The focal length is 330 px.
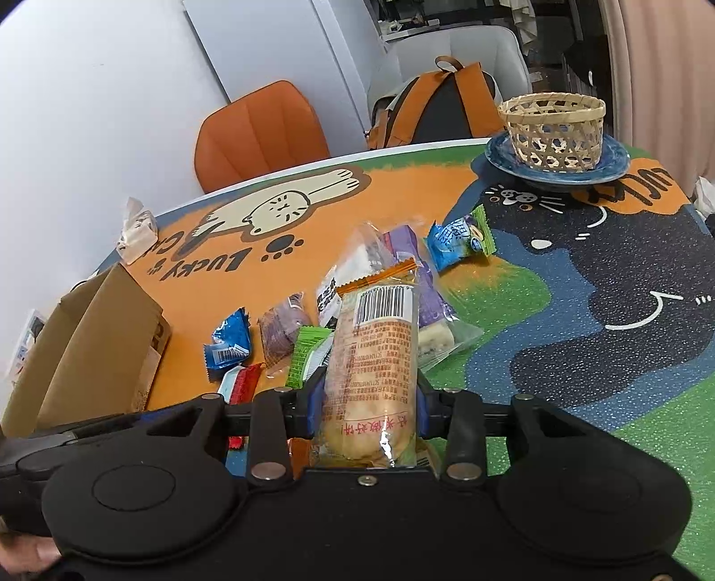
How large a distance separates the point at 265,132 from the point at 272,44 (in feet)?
1.08

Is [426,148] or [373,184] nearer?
[373,184]

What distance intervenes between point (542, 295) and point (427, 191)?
193 millimetres

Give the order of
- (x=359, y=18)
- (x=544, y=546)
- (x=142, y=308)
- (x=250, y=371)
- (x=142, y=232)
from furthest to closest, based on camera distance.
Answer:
(x=359, y=18), (x=142, y=232), (x=142, y=308), (x=250, y=371), (x=544, y=546)

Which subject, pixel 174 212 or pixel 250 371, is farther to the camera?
pixel 174 212

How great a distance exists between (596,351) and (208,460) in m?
0.20

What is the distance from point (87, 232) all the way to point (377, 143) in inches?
32.89

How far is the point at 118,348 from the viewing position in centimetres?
23.1

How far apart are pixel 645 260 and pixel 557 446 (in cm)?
22.7

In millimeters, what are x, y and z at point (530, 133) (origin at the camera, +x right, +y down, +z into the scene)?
(149, -146, 253)

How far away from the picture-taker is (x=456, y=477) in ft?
0.18

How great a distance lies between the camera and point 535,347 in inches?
7.24

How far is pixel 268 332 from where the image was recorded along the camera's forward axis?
240 mm

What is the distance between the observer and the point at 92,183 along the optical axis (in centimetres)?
67.2

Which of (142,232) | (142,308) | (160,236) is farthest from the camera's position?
(160,236)

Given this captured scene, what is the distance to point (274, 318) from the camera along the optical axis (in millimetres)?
244

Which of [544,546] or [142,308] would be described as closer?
[544,546]

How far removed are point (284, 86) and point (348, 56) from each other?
0.774ft

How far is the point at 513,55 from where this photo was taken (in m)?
0.55

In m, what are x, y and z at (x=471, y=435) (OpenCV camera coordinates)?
(0.024, 0.033, 0.070)

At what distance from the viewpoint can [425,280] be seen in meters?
0.21

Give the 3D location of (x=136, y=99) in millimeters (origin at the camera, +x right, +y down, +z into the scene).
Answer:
(-741, -626, 743)

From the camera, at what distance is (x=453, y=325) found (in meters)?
0.19
